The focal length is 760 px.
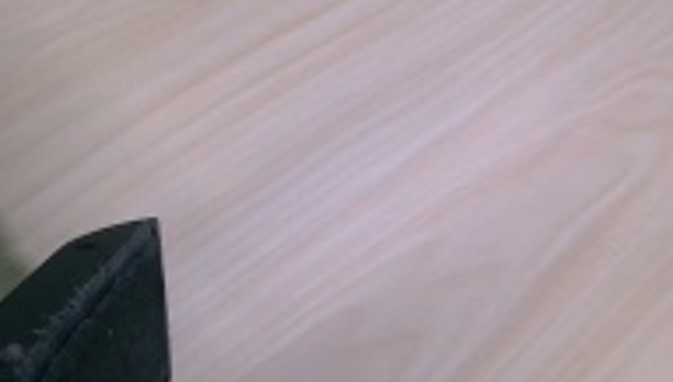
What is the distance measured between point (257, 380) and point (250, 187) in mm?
73

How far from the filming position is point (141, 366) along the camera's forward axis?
8.8 cm

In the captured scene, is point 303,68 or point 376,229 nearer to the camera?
point 376,229

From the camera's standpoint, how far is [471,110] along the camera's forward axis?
1.012 ft

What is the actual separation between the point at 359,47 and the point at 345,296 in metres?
0.11

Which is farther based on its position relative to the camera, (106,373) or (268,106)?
(268,106)

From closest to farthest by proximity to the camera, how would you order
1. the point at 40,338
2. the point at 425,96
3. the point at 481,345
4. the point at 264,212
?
the point at 40,338, the point at 481,345, the point at 264,212, the point at 425,96

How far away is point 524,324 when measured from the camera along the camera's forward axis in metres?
0.27

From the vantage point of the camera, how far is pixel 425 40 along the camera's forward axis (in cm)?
32.5

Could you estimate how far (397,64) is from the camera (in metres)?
0.32

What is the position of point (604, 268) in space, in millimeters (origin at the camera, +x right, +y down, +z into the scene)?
(100, 29, 277)

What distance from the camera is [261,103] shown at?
0.31 metres

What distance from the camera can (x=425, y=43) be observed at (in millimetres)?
324

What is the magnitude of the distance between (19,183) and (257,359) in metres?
0.11

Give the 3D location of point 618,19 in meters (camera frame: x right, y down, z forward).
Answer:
(0.127, -0.077, 0.336)

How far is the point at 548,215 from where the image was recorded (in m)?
0.29

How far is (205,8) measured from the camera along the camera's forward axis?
32.9 centimetres

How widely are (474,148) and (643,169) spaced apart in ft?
0.22

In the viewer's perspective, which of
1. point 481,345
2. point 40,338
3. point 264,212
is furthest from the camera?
point 264,212

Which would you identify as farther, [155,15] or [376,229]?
[155,15]

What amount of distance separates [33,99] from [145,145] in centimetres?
4.9

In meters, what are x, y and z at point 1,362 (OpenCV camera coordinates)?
(-0.028, 0.015, 0.065)

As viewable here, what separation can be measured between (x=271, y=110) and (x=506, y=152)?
0.310ft
